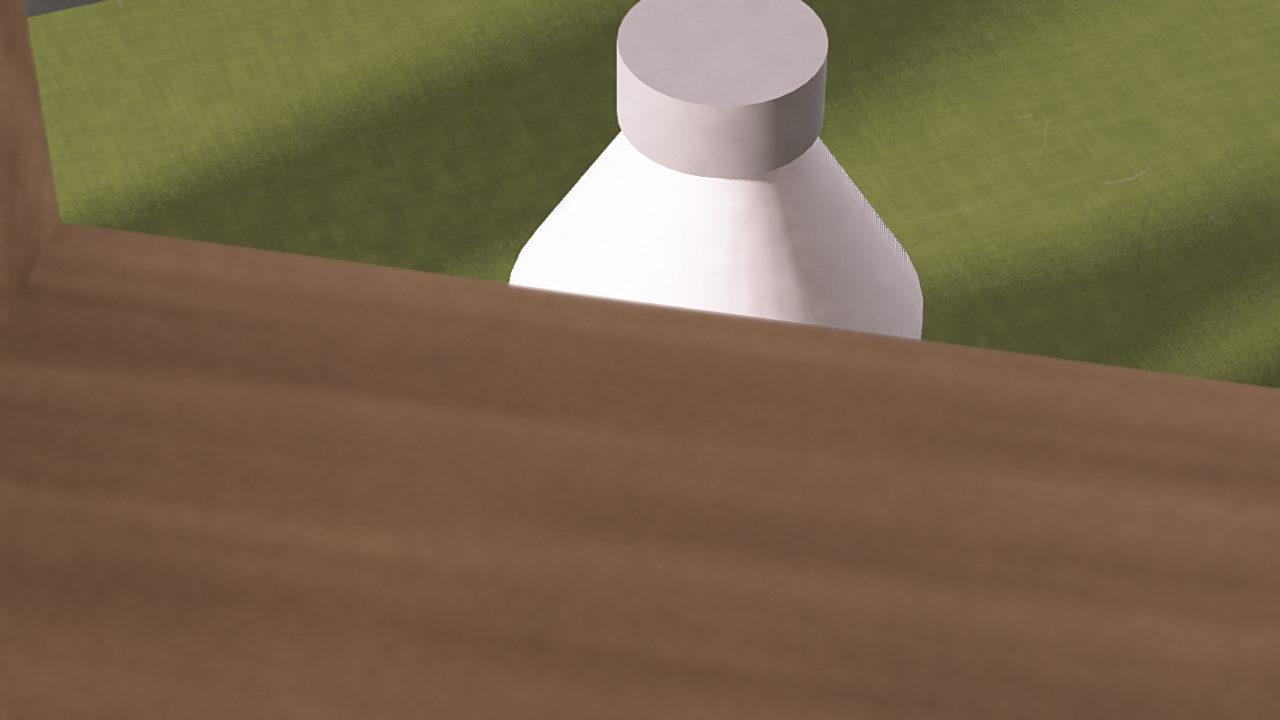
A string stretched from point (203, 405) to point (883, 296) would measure 208 mm.
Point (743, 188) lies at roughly 436 mm from the camera.
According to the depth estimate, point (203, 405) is 260 mm from the camera.
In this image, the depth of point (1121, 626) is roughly 242 mm.
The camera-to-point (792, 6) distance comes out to 439 mm.
